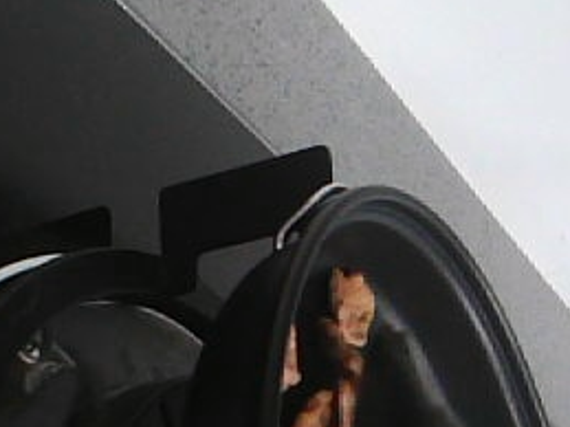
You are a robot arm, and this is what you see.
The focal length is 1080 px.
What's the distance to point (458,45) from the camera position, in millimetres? 489 mm
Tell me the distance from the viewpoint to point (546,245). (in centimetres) 64.3 cm
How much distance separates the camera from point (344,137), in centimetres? 45.5 cm
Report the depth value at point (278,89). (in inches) 16.1 in
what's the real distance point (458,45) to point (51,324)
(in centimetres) 29.4 cm
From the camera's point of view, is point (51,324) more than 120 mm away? yes
